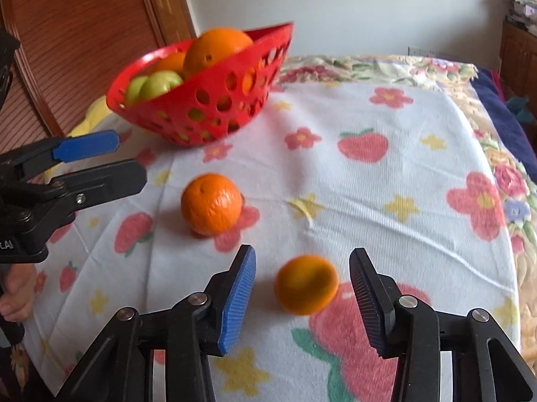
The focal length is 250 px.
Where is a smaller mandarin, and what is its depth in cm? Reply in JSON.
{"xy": [306, 285], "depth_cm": 12.1}
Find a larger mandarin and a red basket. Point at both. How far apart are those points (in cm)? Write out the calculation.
Larger mandarin: at (211, 204), depth ≈ 16.0 cm
Red basket: at (243, 71), depth ≈ 19.5 cm
Offset across the image ≈ 11.0 cm
Depth offset = 19.5 - 16.0 = 3.5 cm
Total distance = √(offset across the image² + depth offset²) = √(11.0² + 3.5²) = 11.5 cm
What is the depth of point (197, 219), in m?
0.16
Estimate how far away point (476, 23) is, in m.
1.23
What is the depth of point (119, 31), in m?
0.73
